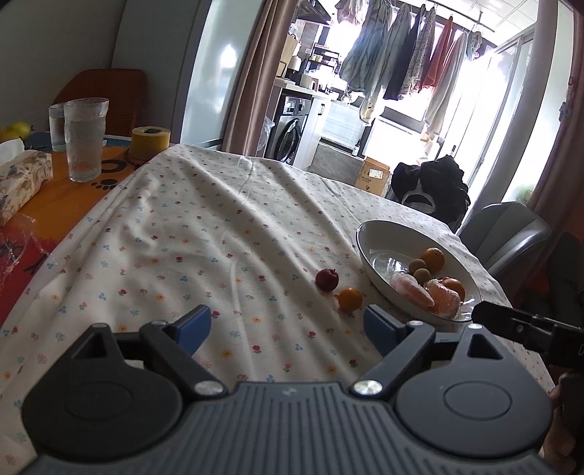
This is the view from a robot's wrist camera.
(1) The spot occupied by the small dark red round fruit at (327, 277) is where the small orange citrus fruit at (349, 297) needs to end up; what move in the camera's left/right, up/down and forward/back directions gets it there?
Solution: 0.021 m left, then 0.019 m up, then 0.018 m forward
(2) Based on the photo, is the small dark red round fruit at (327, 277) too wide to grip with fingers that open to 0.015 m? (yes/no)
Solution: Yes
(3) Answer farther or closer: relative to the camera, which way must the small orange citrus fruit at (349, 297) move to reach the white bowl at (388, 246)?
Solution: Farther
